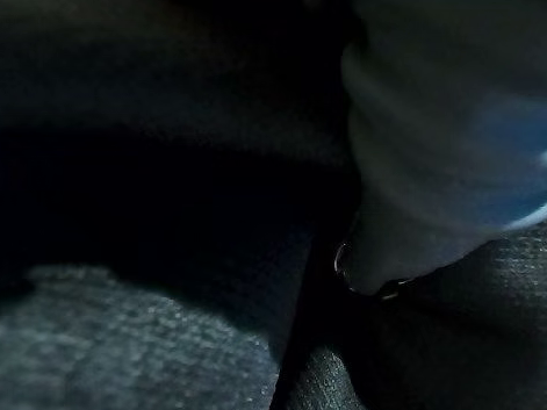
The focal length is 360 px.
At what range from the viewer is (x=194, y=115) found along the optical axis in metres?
0.070

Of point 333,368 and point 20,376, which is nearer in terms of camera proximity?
point 20,376

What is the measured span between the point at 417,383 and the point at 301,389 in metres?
0.025

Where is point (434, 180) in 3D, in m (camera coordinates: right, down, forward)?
(0.028, -0.004, 0.062)

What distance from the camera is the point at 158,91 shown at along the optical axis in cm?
6.8

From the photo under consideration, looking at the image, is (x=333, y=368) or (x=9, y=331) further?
(x=333, y=368)

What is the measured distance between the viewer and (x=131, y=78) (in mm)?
66

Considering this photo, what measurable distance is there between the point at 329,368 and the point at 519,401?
0.037 metres

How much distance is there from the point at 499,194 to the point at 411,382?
43 millimetres

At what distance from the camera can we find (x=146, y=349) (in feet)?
0.197

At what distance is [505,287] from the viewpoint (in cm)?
6.6

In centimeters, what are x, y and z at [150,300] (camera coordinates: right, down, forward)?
(-2.1, 1.7, 6.3)

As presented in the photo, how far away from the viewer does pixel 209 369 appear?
0.207 ft

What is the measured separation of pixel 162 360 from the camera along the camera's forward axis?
6.0 cm

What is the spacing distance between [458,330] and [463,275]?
1.3cm

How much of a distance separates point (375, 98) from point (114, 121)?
4.5 centimetres

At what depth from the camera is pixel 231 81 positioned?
71 millimetres

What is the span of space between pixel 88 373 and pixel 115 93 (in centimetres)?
4.5

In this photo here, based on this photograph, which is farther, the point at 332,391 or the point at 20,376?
the point at 332,391

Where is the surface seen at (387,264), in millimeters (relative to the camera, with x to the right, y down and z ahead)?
(24, 12, 74)

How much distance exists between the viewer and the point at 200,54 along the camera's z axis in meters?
0.071
